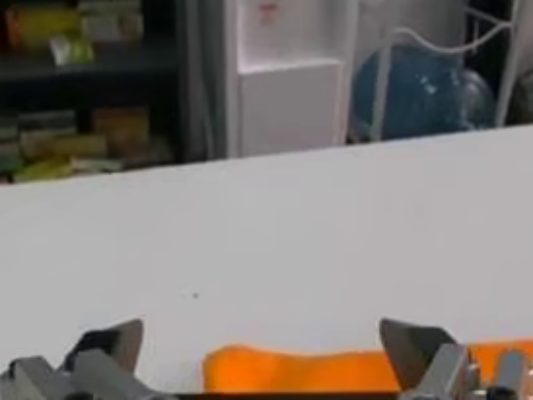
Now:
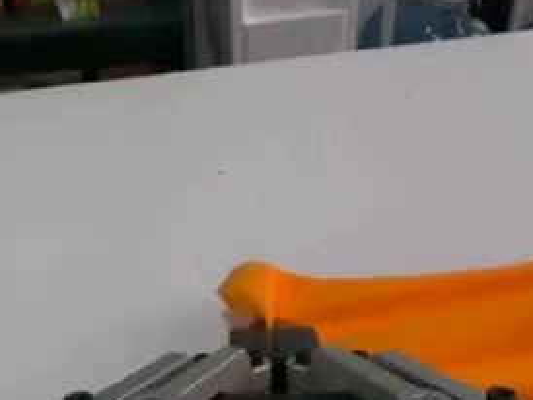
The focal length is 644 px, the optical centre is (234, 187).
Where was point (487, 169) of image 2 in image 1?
[477, 294]
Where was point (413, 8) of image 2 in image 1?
[408, 57]
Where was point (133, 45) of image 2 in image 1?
[128, 88]
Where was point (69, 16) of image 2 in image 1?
[62, 60]
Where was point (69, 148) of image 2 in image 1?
[39, 255]
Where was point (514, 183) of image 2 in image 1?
[506, 311]
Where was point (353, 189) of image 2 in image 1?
[335, 315]
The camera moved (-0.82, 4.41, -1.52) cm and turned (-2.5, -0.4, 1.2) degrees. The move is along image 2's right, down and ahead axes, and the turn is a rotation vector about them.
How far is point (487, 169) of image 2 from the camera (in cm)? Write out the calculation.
In image 1: (477, 294)
Lens distortion: small
With the camera's turn undone = (477, 294) rotated by (2.5, 0.4, -1.2) degrees = (483, 260)
Disparity in y = 260 - 169 = 91 px
Pixels from centre = 260 - 187 = 73 px
Depth = (focal length · move down - pixels from centre · move ahead) / disparity = (644 · 4.41 - 73 · (-1.52)) / 91 = (2840.04 - (-110.96)) / 91 = 2951 / 91 = 32.4 cm
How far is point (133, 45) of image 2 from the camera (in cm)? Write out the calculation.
In image 1: (128, 88)
Lens distortion: small
With the camera's turn undone = (128, 88) rotated by (2.5, 0.4, -1.2) degrees = (129, 61)
Disparity in y = 61 - 45 = 16 px
Pixels from centre = 61 - 187 = -126 px
Depth = (focal length · move down - pixels from centre · move ahead) / disparity = (644 · 4.41 - (-126) · (-1.52)) / 16 = (2840.04 - 191.52) / 16 = 2648.52 / 16 = 165.5 cm
